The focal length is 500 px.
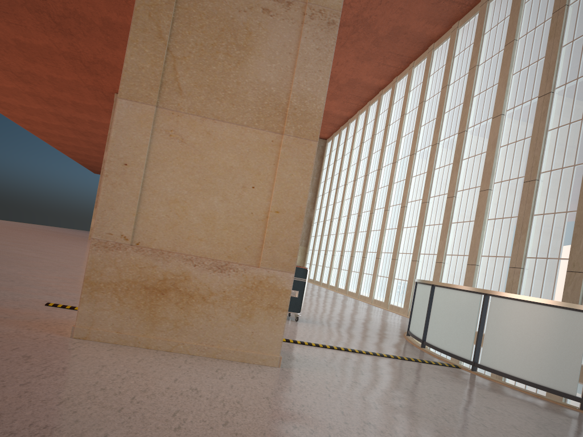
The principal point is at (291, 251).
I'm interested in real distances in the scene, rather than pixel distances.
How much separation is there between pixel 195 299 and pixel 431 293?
7.51m

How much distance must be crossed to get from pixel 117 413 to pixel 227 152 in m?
4.29

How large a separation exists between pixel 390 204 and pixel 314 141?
29.0 meters

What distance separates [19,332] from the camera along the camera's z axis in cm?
697

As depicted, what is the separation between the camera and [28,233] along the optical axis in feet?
148

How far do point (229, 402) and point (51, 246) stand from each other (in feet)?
91.0

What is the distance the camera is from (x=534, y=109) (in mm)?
20823

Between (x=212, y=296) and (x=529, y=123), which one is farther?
(x=529, y=123)

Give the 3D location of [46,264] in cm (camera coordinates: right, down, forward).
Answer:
(-859, 47, 1769)

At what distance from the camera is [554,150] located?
1907 cm

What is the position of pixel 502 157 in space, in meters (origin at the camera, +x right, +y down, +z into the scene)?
(9.46, -4.23, 22.60)

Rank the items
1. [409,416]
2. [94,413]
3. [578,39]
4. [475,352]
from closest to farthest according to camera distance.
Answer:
[94,413] → [409,416] → [475,352] → [578,39]

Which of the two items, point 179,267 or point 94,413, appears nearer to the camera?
point 94,413

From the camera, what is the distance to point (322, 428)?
5.17 m

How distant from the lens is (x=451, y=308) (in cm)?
1184

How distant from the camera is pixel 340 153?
5473 cm

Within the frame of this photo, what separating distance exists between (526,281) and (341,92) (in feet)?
99.9

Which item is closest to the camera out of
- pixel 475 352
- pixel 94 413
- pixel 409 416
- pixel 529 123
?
pixel 94 413

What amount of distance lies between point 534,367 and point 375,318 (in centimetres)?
1037

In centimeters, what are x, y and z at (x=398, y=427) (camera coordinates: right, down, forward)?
(121, 198, 567)

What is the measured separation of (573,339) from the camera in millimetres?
8826

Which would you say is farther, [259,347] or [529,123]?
[529,123]

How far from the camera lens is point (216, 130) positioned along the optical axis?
7.56 metres
